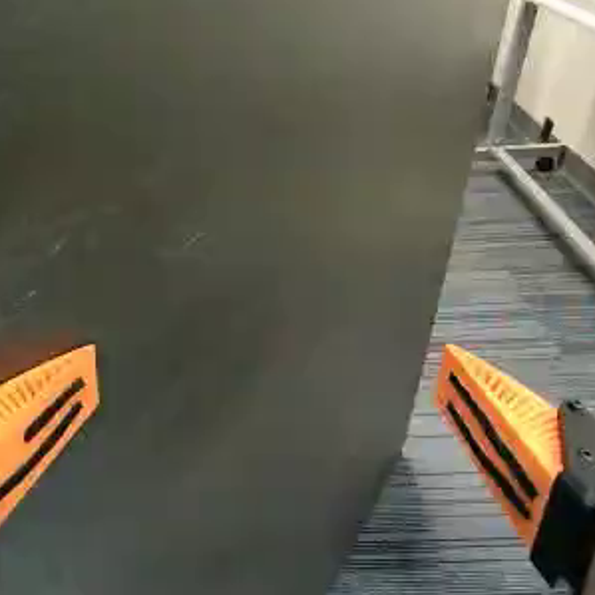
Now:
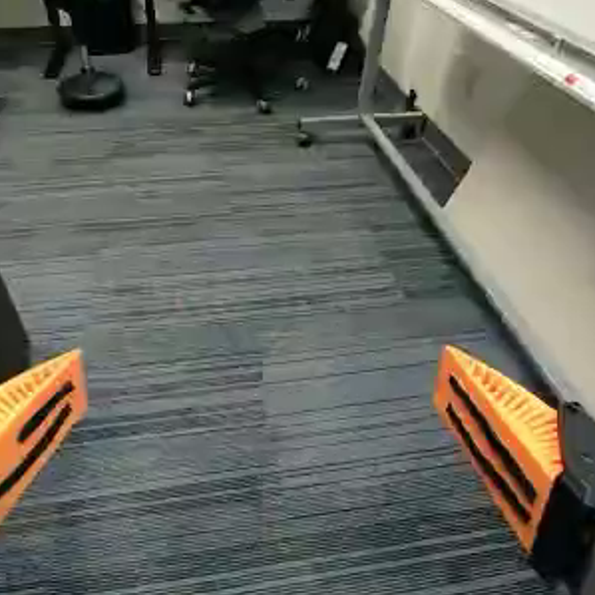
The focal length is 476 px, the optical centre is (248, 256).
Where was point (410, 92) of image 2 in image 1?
[546, 121]
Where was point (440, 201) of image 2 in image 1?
out of view
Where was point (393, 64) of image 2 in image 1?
[528, 92]
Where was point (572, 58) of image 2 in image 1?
out of view
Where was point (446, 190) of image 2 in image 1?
out of view
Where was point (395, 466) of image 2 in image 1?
hidden
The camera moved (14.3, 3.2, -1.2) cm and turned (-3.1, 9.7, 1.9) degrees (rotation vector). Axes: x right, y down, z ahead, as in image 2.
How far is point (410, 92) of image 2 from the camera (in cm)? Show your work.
In image 1: (546, 121)
Lens distortion: small
Without the rotation = (546, 121) rotated by (3.1, -9.7, -1.9) degrees = (443, 97)
Shift in x = 443 − 410 = 33 px
Pixels from centre = 443 − 248 = 195 px
Depth = (focal length × move right − pixels from centre × move ahead) / shift = (476 × 14.3 − 195 × (-1.2)) / 33 = (6806.8 − (-234)) / 33 = 7040.8 / 33 = 213.4 cm
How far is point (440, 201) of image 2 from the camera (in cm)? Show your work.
In image 1: out of view, so can't triangulate
Depth ≈ 172.7 cm
